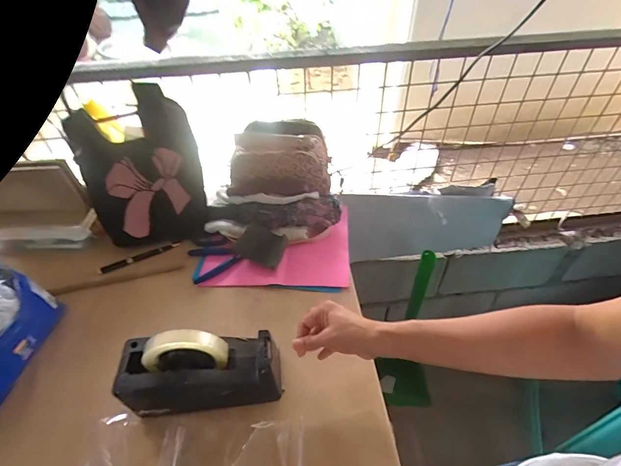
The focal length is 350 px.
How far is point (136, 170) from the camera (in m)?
0.654
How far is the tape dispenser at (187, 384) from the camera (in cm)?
45.8
